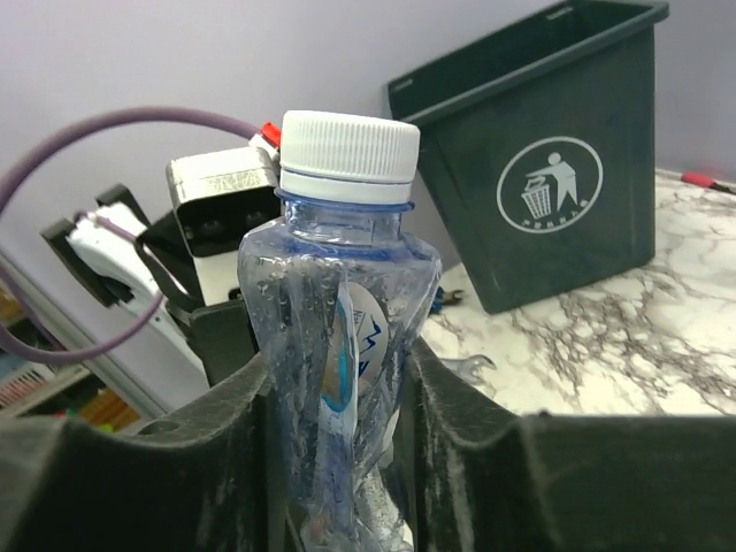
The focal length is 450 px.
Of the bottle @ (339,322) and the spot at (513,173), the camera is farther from the spot at (513,173).
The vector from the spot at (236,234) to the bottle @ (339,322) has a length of 119 millimeters.
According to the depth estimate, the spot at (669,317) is 567 millimeters from the camera.
